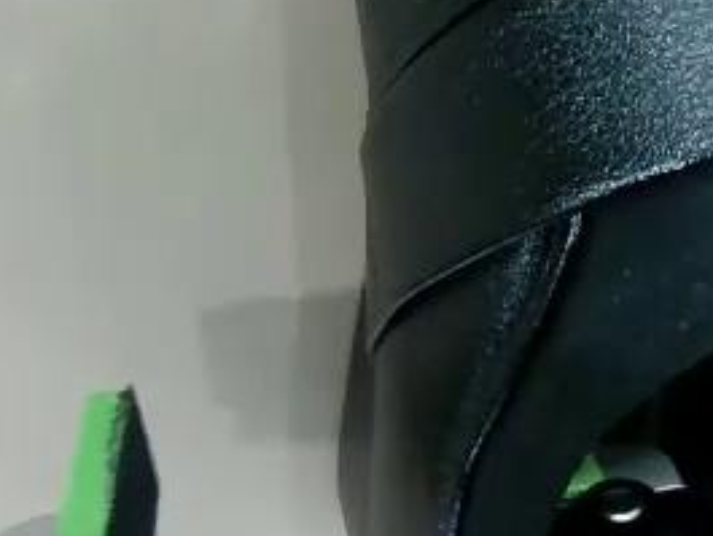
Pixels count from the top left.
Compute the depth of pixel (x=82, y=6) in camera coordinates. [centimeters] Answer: 14.7 centimeters.
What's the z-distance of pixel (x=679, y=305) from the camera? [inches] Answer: 3.3 inches.
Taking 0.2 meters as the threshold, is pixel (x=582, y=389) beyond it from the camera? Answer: No.
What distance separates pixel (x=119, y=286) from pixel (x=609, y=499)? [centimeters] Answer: 9.5 centimeters.
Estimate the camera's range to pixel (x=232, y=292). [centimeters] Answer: 17.6 centimeters.
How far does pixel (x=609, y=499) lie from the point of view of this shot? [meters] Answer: 0.113 meters.
